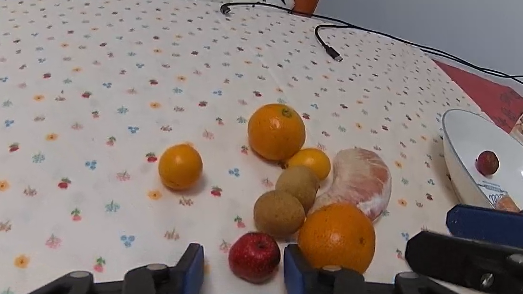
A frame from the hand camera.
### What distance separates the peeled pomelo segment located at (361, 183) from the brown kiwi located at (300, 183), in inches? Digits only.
1.9

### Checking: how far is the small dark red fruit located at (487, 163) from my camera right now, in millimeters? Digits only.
303

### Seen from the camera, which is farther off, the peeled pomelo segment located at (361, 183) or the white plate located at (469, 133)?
white plate

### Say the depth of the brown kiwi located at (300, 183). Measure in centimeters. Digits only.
20.0

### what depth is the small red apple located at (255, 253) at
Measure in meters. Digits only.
0.161

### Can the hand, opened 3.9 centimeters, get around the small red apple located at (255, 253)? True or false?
True

